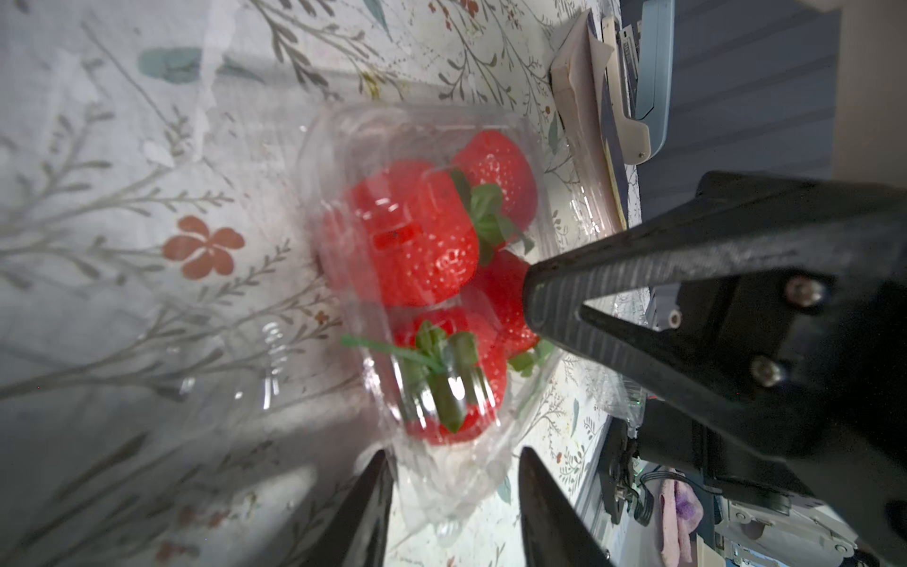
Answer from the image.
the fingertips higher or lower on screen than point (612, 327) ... lower
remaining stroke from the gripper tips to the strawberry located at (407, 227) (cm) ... 1
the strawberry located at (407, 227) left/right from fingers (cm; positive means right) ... -1
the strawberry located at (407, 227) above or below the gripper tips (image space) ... above
